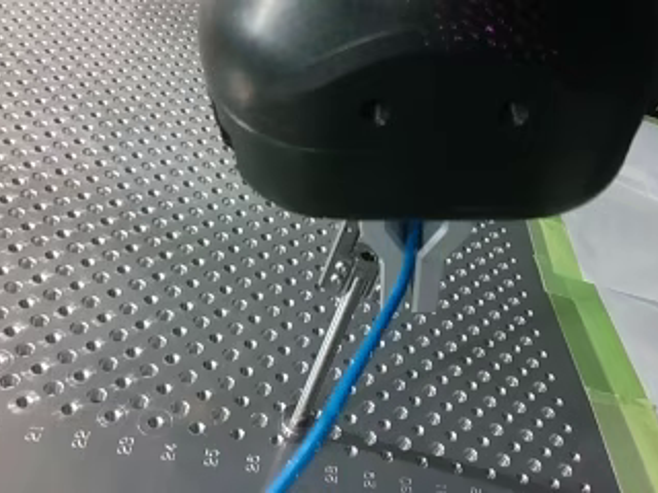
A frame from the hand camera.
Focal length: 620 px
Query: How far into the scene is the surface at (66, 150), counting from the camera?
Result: Approximately 17.7 in.
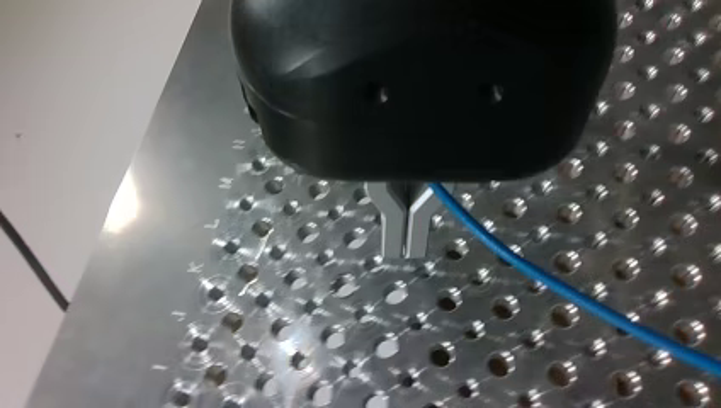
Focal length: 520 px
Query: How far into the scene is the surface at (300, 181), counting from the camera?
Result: Approximately 8.8 in.
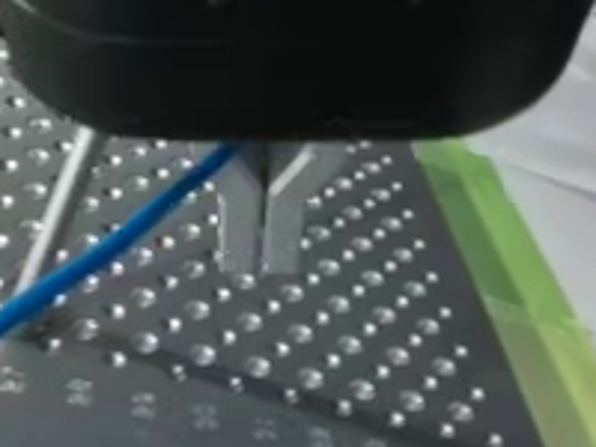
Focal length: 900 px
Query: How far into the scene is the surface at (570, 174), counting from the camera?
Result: Approximately 21.2 in.
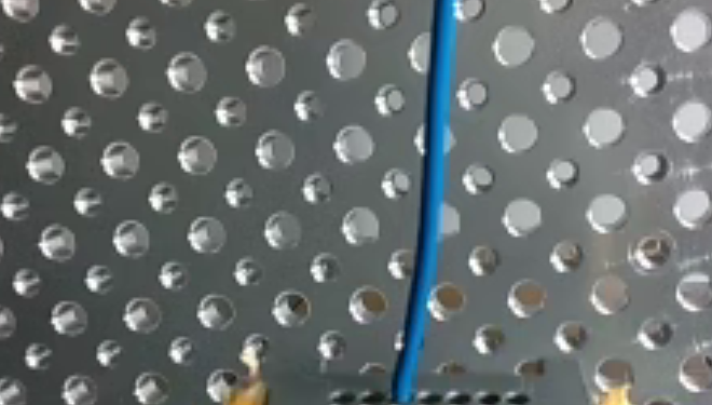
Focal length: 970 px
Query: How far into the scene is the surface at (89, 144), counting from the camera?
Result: Approximately 9.9 in.
